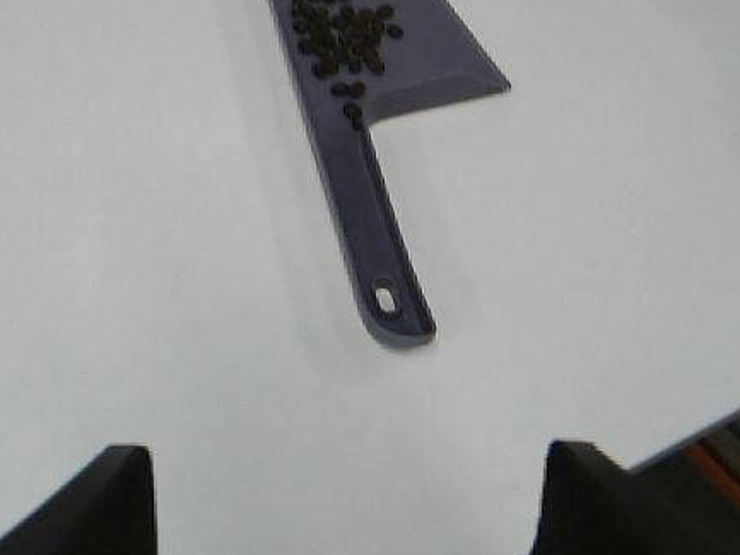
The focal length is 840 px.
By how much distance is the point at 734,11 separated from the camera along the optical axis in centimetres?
50.6

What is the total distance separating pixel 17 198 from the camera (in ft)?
1.431

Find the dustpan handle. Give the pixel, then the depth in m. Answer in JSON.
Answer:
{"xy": [381, 243], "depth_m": 0.418}

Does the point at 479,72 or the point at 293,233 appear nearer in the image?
the point at 293,233

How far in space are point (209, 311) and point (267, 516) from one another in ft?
0.340

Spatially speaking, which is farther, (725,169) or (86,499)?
(725,169)

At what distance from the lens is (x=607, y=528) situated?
96mm

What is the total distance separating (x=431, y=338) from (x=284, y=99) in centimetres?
16.9

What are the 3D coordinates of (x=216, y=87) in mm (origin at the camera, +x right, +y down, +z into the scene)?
(-87, -107, 476)

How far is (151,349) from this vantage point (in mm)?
392

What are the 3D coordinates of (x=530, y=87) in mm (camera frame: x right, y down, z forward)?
(89, -106, 475)

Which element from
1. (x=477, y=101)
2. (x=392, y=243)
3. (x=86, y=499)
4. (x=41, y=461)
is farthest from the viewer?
(x=477, y=101)

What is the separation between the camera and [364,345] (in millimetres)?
393

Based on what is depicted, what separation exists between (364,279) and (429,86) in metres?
0.132

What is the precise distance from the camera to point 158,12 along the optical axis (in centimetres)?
50.7

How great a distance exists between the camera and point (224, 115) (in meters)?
0.465

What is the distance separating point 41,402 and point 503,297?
8.61 inches

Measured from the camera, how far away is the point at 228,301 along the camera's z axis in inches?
15.93
